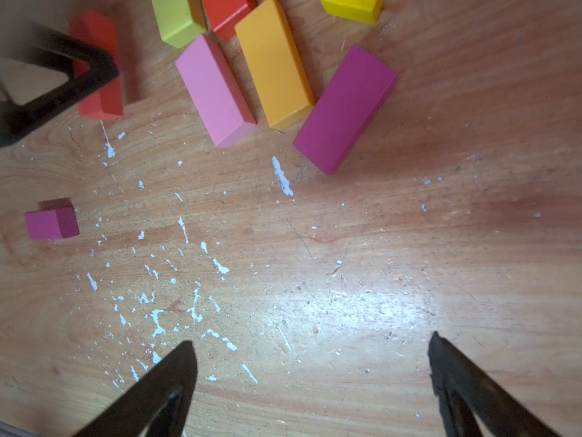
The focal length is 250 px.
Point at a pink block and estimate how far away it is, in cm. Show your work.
Location: (202, 67)
Edge pixels: (193, 101), (235, 81)
Size in the image = √((235 − 193)² + (101 − 81)²) = 47 px
Real size ≈ 3.2 cm
Depth = focal length × real size / size in the image = 250 × 3.2 / 47 = 17.0 cm
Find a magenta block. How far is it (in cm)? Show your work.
Location: (55, 223)
Edge pixels: (49, 210), (54, 239)
Size in the image = √((54 − 49)² + (239 − 210)²) = 29 px
Real size ≈ 2.9 cm
Depth = focal length × real size / size in the image = 250 × 2.9 / 29 = 25.0 cm
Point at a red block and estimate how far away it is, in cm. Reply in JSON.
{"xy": [91, 26], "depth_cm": 18.0}
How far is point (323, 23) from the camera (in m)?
0.147
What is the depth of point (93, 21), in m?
0.181
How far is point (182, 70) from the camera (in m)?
0.168
